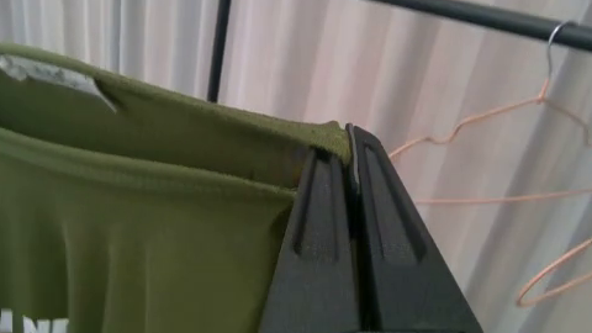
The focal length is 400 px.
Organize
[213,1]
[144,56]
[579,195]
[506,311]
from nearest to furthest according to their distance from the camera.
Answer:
[579,195] < [506,311] < [213,1] < [144,56]

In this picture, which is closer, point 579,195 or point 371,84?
point 579,195

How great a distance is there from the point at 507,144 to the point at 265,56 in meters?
0.855

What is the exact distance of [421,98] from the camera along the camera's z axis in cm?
115.7

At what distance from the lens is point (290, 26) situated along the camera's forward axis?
1.358m

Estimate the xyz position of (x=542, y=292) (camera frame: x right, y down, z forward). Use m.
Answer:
(0.653, 0.335, 1.045)

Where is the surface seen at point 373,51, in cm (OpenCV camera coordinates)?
(24.0, -35.7, 121.6)

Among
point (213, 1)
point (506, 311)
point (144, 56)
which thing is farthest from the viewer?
point (144, 56)

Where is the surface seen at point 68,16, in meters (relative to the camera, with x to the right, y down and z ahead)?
(-1.144, -0.757, 2.020)

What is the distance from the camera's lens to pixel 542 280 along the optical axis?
1040 millimetres

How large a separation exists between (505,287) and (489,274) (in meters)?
0.054

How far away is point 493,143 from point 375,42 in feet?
1.491

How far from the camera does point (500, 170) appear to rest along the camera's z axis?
41.96 inches

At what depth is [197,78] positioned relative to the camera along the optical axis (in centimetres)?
163.8

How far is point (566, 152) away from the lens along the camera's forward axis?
96.2cm

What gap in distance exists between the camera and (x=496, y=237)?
110.0 centimetres

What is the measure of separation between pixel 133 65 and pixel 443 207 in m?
1.460

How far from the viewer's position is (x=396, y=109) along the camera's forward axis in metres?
1.206

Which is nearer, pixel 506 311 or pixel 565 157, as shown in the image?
pixel 565 157

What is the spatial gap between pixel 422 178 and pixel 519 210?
0.906ft

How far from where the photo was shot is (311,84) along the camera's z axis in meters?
1.378

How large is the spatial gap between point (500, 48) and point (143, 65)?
145.3cm

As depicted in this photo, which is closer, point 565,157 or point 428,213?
point 565,157
